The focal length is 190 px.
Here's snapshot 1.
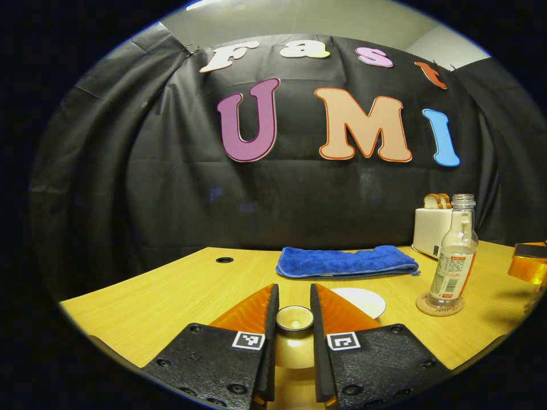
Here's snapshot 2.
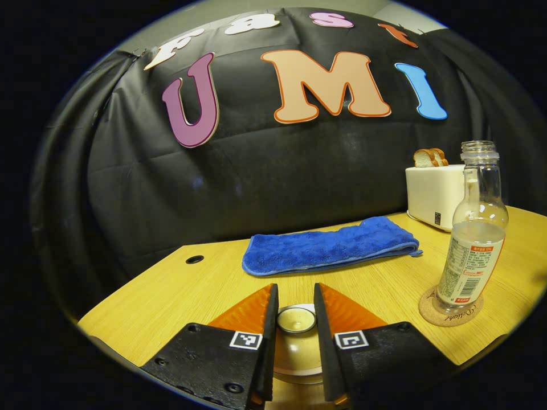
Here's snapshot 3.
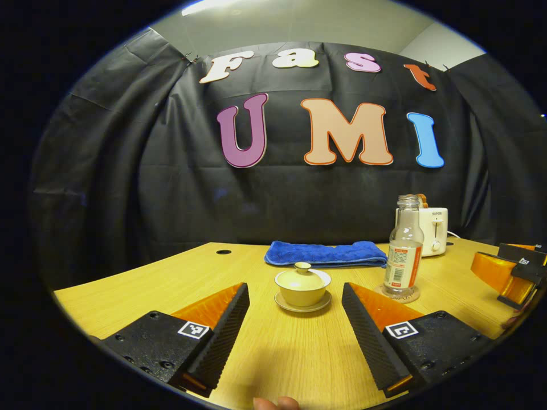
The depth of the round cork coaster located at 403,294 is 21.0cm.
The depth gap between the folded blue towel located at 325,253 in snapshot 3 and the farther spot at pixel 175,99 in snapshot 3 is 24.2cm.
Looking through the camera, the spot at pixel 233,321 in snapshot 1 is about 8.6cm away.
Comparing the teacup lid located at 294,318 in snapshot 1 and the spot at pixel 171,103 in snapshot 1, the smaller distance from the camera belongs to the teacup lid located at 294,318 in snapshot 1.
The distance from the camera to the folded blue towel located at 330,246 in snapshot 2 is 29.2cm.
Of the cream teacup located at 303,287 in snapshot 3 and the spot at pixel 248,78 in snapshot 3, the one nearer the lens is the cream teacup located at 303,287 in snapshot 3.
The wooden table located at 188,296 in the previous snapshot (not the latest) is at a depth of 25.7cm.
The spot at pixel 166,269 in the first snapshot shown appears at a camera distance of 39.4cm.
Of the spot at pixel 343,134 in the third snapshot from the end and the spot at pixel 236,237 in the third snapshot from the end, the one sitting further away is the spot at pixel 236,237 in the third snapshot from the end.
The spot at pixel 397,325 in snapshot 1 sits 5.6cm from the camera.
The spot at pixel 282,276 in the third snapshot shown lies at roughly 25.7cm from the camera.
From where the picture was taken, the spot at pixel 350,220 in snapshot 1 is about 55.1cm away.
